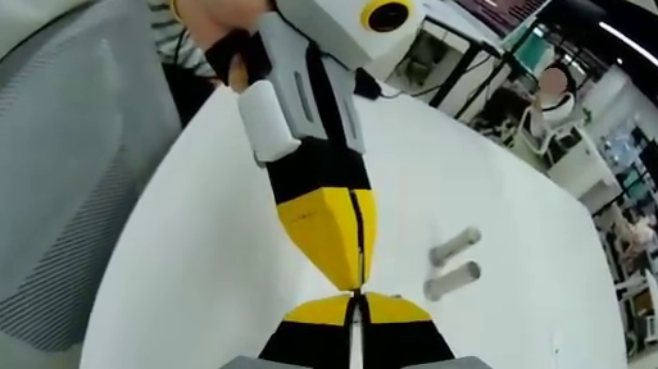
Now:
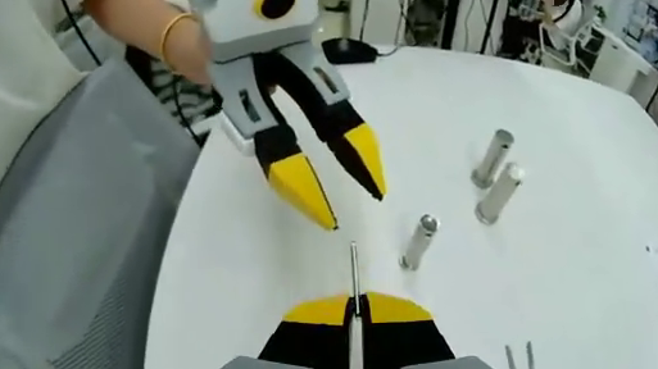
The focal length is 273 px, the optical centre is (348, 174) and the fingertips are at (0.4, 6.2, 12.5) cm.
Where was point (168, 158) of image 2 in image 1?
[147, 127]
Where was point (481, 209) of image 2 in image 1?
[430, 286]
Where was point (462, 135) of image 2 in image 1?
[431, 207]
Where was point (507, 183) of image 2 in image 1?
[464, 278]
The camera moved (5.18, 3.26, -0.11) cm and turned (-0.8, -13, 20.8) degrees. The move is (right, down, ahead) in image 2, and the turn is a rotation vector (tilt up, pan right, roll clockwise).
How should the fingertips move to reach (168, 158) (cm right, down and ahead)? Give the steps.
In image 1: (147, 127)
Lens distortion: too large to triangulate
Depth ≈ 26.3 cm
Right of the camera ≈ -20.6 cm
Down from the camera ≈ -1.9 cm
Offset = (right, down, depth) - fingertips = (-20.6, -1.9, 26.3) - (0.4, 6.2, 12.5) = (-21.0, -8.1, 13.8) cm
Would closing now pinch that exact spot? no
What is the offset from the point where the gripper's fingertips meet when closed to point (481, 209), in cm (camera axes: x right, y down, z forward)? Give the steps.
In image 1: (430, 286)
Lens distortion: noticeable, but triangulation still works here
With the camera's turn undone = (430, 286) rotated by (0.8, 13, -20.8) degrees = (542, 242)
Parallax in x = 542 - 481 = 61 px
Pixels from centre = 542 - 348 = 194 px
Depth = (focal length * move right - pixels from centre * move ahead) / parallax = (273 * 5.18 - 194 * (-0.11)) / 61 = (1414.14 - (-21.34)) / 61 = 1435.48 / 61 = 23.5 cm
Right of the camera ≈ 12.6 cm
Down from the camera ≈ 3.3 cm
Offset = (right, down, depth) - fingertips = (12.6, 3.3, 23.5) - (0.4, 6.2, 12.5) = (12.2, -2.9, 11.0) cm
Would closing now pinch that exact spot? no
